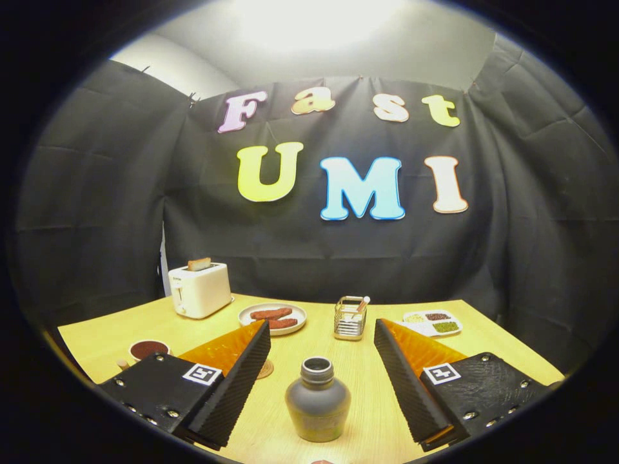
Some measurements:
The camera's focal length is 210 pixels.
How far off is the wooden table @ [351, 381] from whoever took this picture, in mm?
About 266mm.
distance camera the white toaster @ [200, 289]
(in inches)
Roughly 22in.
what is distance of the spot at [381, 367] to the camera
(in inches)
It's 12in away.
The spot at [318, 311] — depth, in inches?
Estimated at 24in.
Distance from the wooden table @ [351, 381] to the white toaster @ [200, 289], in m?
Somewhere around 0.51m.
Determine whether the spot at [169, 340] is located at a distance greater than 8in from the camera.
Yes
